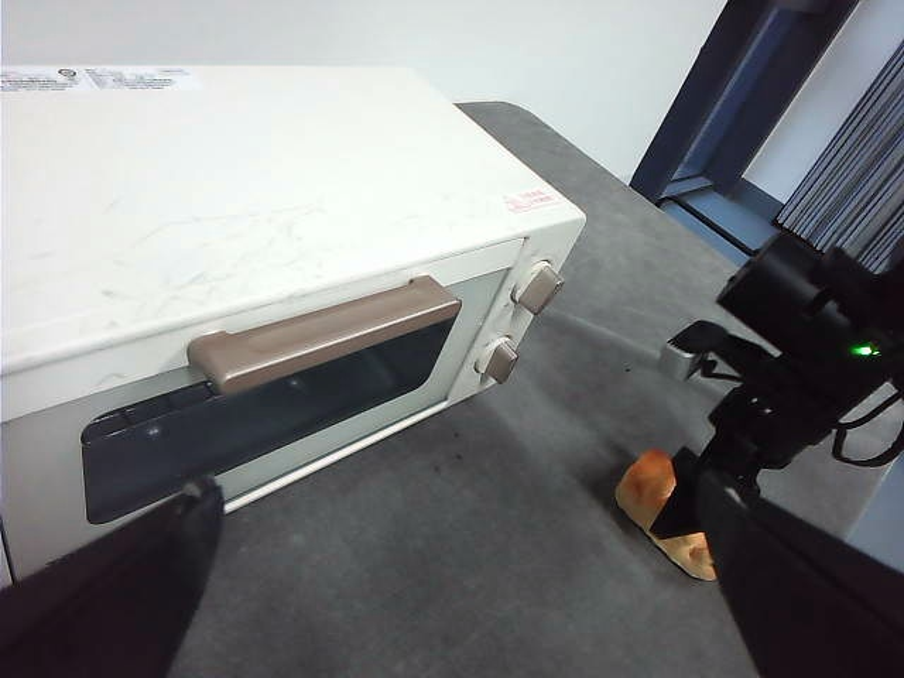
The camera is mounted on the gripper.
### Where should a robot be, right or left of the handle, to pull it away from the side edge of the picture it's nearest?
Right.

### Where should a highlight box go to cover the handle, right or left?
Left.

